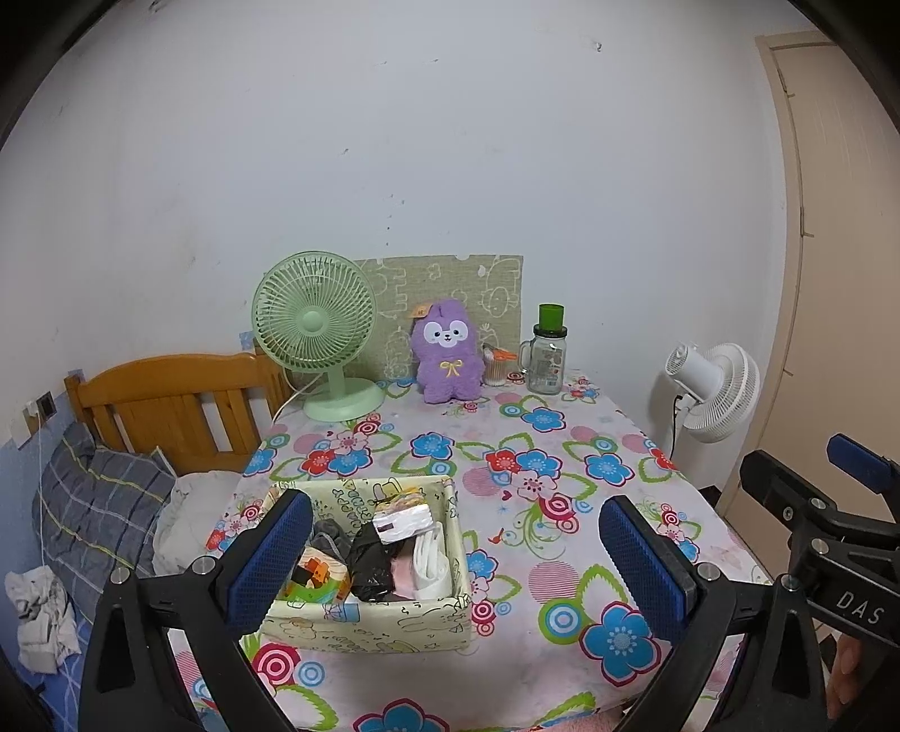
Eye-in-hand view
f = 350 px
Teleop here, how wide is the purple plush toy @ <448, 352> so I can set the jaws?
130 millimeters

Give the true size of the purple plush toy @ <448, 352> along its longest axis.
218 millimeters

Not the pixel distance, the real one: how far is the purple plush toy @ <448, 352> from the green desk fan @ <315, 333>?
269 millimeters

Length of the straight line joining the small cup @ <495, 366> and the cream fabric storage box @ <366, 628>?
606 millimeters

How far from the camera would you say the cream fabric storage box @ <366, 628> is?
217 millimeters

The wooden headboard @ <169, 406> — depth?
726 millimeters

